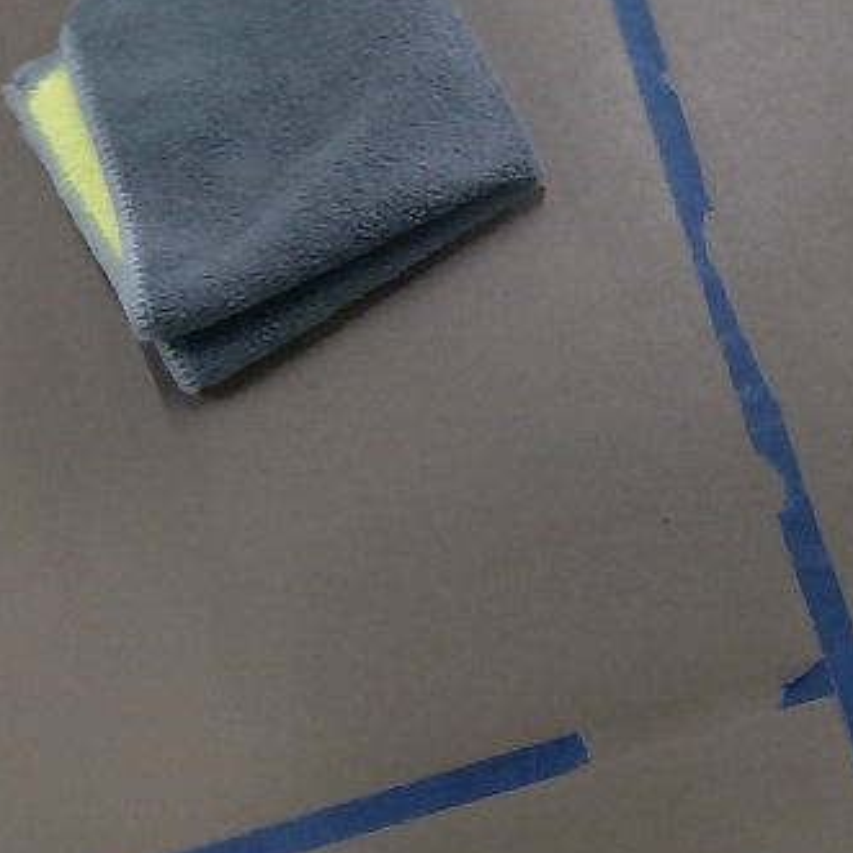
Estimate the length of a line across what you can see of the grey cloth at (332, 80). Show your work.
True size: about 11.2 cm
Endpoints: (118, 203), (454, 11)
Size in pixels = sqrt((454 - 118)^2 + (203 - 11)^2) = 387 px
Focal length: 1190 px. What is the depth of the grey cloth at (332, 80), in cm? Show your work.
Depth = focal length * true size / size in pixels = 1190 * 11.2 / 387 = 34.4 cm
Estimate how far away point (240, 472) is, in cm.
34.6
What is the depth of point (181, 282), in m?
0.330
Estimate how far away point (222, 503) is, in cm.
34.6
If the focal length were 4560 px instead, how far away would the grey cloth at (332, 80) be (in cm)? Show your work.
Depth = focal length * true size / size in pixels = 4560 * 11.2 / 387 = 132.0 cm
